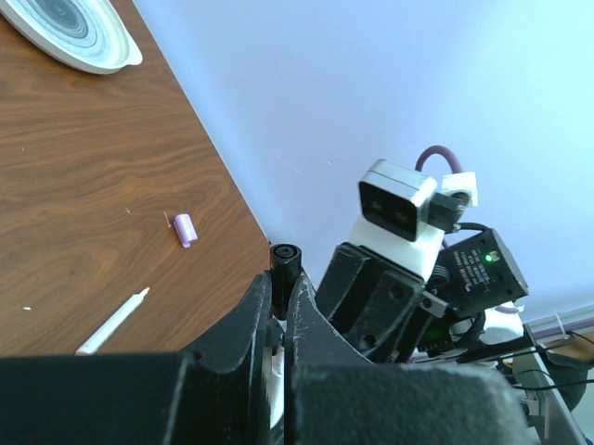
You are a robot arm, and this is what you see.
* **estimated depth of pixel (399, 333) (m):** 0.215
* **nearer to lens (pixel (80, 44) / pixel (187, 137)):** pixel (80, 44)
* **farthest of pixel (475, 271) and pixel (106, 284):** pixel (106, 284)
